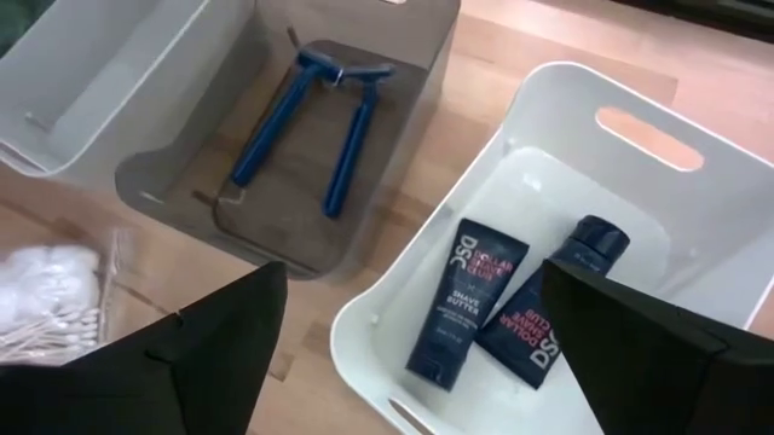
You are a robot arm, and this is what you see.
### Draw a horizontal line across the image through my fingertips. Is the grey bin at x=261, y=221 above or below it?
above

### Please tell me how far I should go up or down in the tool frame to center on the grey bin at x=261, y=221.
down by 4.7 cm

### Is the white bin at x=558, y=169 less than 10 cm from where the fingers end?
no

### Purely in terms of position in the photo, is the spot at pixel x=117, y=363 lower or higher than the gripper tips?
lower

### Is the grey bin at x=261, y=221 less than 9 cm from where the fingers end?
no

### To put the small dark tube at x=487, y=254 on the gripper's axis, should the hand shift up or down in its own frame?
down

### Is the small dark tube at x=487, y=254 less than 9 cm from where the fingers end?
no

